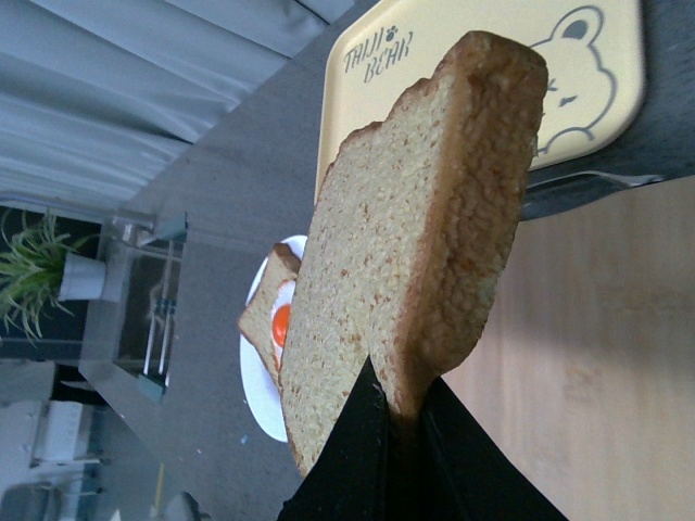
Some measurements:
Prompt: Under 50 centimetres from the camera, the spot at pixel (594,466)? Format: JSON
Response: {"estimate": true}

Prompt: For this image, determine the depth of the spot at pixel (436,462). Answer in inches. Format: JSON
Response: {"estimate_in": 2.7}

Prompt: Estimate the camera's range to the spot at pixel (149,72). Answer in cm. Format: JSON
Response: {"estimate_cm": 61.3}

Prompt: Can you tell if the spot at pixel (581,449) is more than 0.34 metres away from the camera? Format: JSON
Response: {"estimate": false}

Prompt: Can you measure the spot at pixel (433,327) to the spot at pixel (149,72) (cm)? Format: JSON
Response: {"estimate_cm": 67.7}

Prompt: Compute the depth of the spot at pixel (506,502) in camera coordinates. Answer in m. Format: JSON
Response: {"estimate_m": 0.060}

